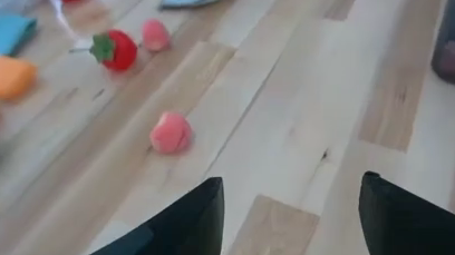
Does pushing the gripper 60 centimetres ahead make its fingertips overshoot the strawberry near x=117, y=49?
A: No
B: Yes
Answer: B
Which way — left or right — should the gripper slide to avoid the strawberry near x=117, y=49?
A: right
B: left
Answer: A
